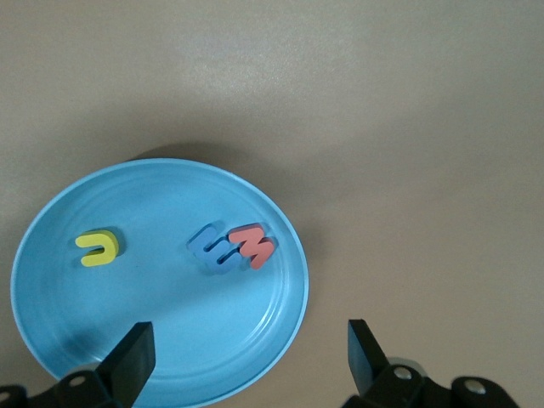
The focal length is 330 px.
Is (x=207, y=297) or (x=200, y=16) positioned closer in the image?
(x=200, y=16)

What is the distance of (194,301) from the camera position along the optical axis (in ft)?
0.839

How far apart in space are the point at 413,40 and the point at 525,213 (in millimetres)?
187

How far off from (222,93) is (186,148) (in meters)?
0.044

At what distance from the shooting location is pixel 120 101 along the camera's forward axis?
0.212 m

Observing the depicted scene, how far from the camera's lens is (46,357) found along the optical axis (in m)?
0.225

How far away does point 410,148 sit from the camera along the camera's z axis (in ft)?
0.840

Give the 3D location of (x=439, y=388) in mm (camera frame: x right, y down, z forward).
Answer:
(53, 59, 104)

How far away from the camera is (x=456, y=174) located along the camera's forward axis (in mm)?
269

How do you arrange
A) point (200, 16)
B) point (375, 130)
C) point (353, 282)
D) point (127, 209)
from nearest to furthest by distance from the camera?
point (200, 16), point (127, 209), point (375, 130), point (353, 282)

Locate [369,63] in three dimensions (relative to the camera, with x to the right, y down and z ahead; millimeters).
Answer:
(68, -101, 233)

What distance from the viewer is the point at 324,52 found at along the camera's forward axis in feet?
0.741

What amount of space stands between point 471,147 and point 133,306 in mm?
294

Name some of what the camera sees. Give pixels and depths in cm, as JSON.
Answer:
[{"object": "yellow letter", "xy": [99, 246], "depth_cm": 23.0}, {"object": "red letter", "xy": [253, 245], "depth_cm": 24.2}, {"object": "blue letter", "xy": [212, 246], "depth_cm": 24.1}]

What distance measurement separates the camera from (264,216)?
23.9 centimetres

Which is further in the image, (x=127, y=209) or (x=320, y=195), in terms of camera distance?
(x=320, y=195)

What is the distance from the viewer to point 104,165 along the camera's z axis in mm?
221

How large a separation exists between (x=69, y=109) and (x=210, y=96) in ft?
0.294
